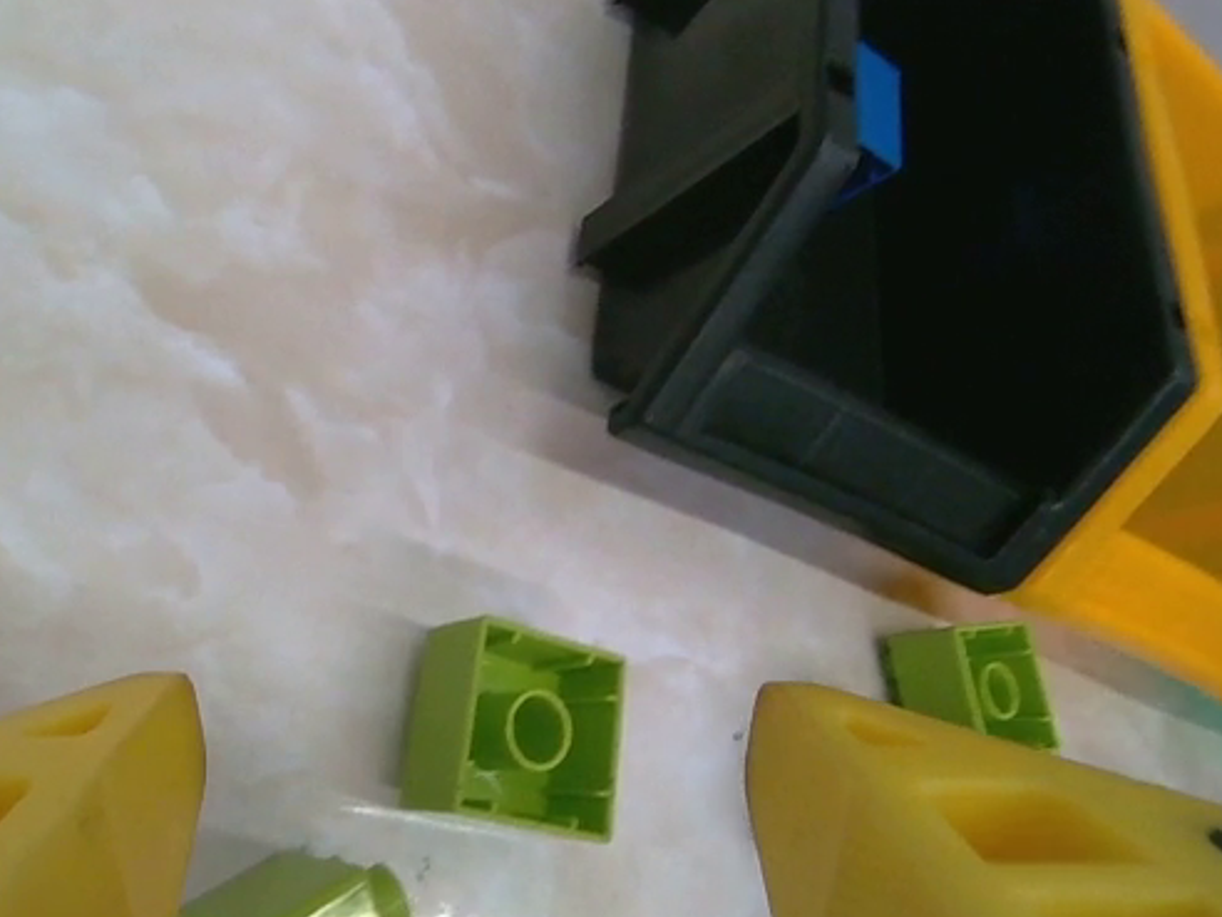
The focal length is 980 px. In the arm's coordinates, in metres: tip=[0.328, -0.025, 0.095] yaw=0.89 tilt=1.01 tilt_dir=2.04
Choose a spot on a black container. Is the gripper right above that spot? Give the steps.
Black container: pixel (927, 351)
Where the gripper would land: (196, 761)
Offset right in the image ≈ 0.187 m
Offset up in the image ≈ 0.112 m
Image right, in the arm's axes = (cos(yaw), sin(yaw)) = (cos(0.89), sin(0.89)) = (0.629, 0.777)
Image up, in the arm's axes = (-sin(yaw), cos(yaw)) = (-0.777, 0.629)
Move = offset right × image right + offset up × image up = 0.187 × (0.629, 0.777) + 0.112 × (-0.777, 0.629) = (0.031, 0.216) m
Target = tip + move = (0.328, -0.025) + (0.031, 0.216) = (0.359, 0.191) m
Distance to move = √(0.031² + 0.216²) = 0.218 m
Lined up (within 0.02 m)? 0.218 ≥ 0.02, so no
